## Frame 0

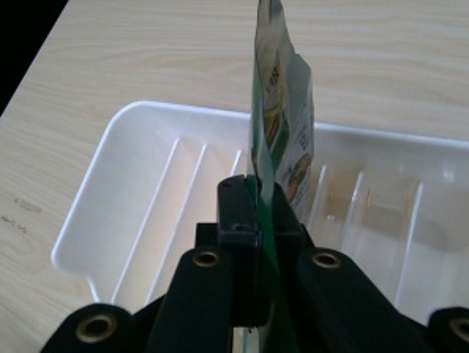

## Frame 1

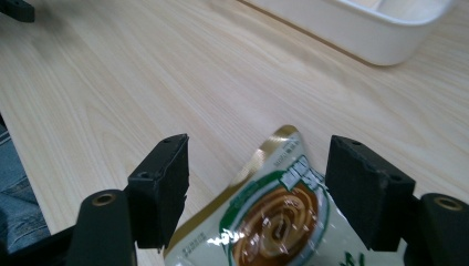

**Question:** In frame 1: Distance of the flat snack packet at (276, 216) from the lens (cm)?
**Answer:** 14.1 cm

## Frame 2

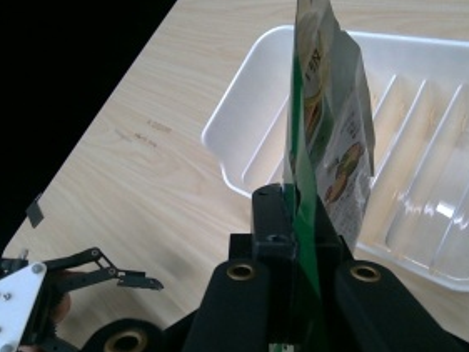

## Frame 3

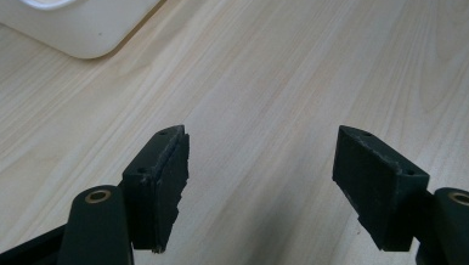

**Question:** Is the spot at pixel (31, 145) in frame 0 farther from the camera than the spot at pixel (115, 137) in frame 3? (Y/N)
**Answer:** Y

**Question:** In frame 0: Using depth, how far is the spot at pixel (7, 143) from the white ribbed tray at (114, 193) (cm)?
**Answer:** 28.3 cm

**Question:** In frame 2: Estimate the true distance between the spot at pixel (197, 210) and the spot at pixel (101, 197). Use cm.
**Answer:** 16.4 cm

